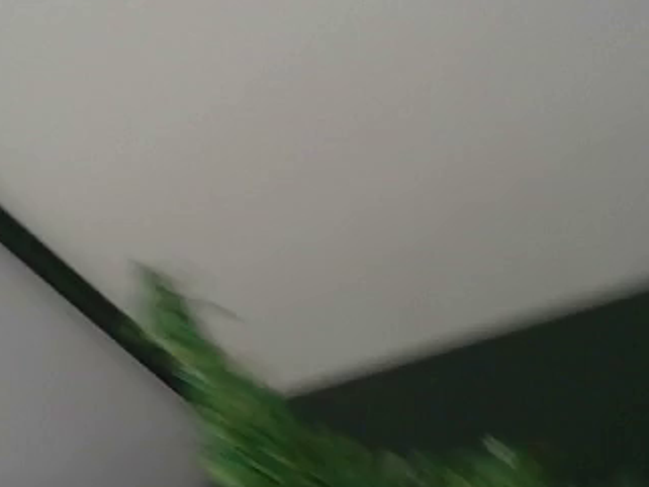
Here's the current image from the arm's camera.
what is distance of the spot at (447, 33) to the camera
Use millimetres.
Looks like 698 mm.
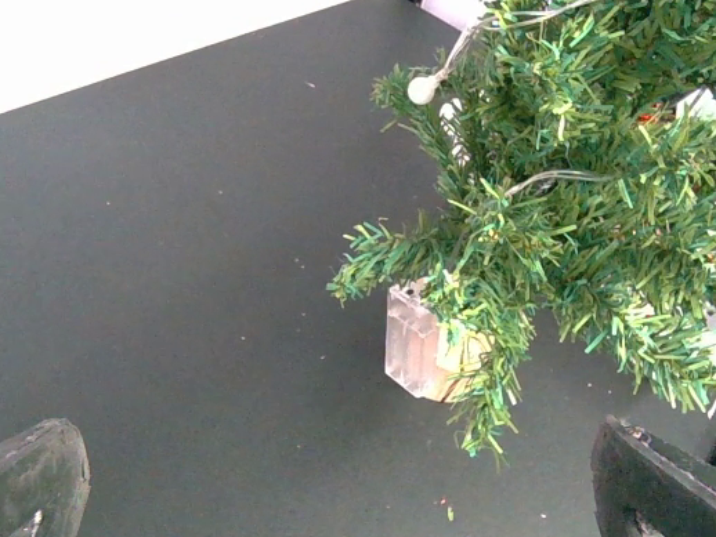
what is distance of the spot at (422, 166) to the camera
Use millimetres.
Looks like 625 mm.
